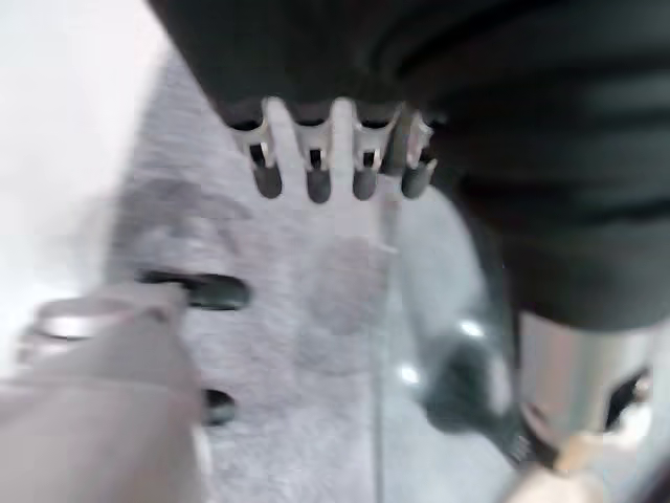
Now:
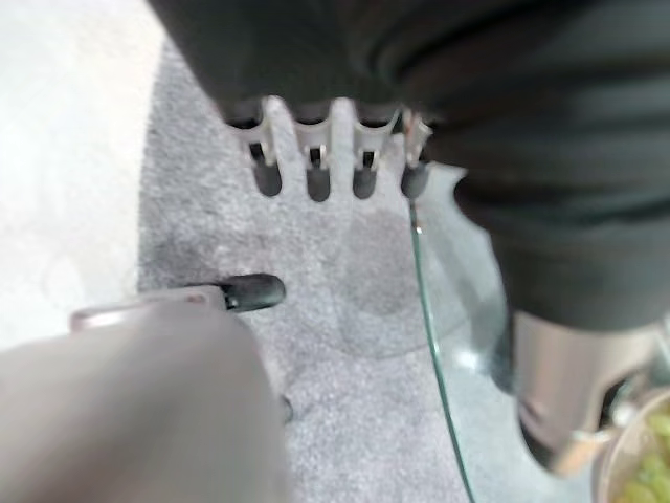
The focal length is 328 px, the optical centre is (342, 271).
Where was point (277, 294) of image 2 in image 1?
[242, 299]
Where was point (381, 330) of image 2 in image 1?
[334, 349]
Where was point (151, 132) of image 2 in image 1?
[146, 115]
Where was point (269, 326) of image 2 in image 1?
[229, 327]
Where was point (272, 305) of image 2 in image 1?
[235, 308]
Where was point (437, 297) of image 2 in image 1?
[391, 326]
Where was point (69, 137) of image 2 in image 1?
[59, 102]
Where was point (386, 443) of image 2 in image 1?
[317, 453]
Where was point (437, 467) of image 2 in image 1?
[359, 481]
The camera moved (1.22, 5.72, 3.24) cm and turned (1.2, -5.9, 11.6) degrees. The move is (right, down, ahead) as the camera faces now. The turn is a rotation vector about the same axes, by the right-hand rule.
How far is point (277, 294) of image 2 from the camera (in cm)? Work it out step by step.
Same point in image 1: (242, 299)
Lens distortion: small
With the camera's turn undone = (242, 299) rotated by (-1.2, 5.9, -11.6) degrees = (286, 321)
Disparity in y = 321 − 294 = 27 px
Pixels from centre = 321 − 271 = 50 px
Depth = (focal length × move down − pixels from centre × move ahead) ÷ disparity = (328 × 5.72 − 50 × 3.24) ÷ 27 = (1876.16 − 162) ÷ 27 = 1714.16 ÷ 27 = 63.5 cm
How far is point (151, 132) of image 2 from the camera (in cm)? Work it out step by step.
Same point in image 1: (146, 115)
Lens distortion: small
With the camera's turn undone = (146, 115) rotated by (-1.2, 5.9, -11.6) degrees = (166, 168)
Disparity in y = 168 − 132 = 36 px
Pixels from centre = 168 − 271 = -103 px
Depth = (focal length × move down − pixels from centre × move ahead) ÷ disparity = (328 × 5.72 − (-103) × 3.24) ÷ 36 = (1876.16 − (-333.72)) ÷ 36 = 2209.88 ÷ 36 = 61.4 cm
